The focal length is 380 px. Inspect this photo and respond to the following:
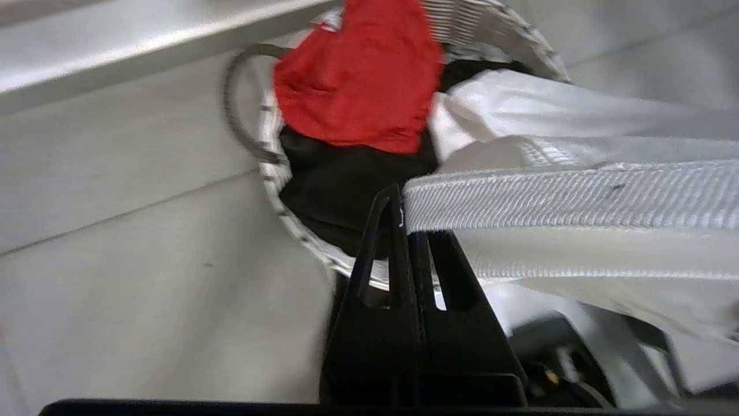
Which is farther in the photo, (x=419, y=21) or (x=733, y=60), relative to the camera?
(x=733, y=60)

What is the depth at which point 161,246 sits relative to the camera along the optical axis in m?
0.73

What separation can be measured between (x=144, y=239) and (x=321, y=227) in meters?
0.48

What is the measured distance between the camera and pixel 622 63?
82.6 cm

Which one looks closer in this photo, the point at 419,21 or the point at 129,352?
the point at 419,21

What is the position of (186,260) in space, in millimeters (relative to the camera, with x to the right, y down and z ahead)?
(-355, 98, 735)

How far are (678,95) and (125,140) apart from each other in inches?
46.74

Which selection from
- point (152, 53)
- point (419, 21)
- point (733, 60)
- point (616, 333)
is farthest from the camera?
point (733, 60)

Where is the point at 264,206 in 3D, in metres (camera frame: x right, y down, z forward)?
(-0.205, -0.010, 0.749)

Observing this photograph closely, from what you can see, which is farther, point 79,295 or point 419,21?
point 79,295

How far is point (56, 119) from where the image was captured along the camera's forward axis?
716mm

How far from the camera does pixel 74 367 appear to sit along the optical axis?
0.71 metres

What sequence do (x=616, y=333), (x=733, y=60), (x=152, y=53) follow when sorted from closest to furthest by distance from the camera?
1. (x=616, y=333)
2. (x=152, y=53)
3. (x=733, y=60)

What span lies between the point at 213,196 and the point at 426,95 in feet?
1.64

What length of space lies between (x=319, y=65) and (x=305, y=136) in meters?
0.08

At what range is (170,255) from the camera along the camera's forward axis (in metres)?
0.73

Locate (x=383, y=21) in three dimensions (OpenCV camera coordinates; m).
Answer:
(0.017, -0.201, 0.395)

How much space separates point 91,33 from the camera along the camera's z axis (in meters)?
0.58

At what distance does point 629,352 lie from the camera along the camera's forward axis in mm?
545

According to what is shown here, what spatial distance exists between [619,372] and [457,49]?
530mm

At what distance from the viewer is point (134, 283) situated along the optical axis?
72.5 cm

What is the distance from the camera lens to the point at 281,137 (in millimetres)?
449

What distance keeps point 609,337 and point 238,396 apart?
0.67m
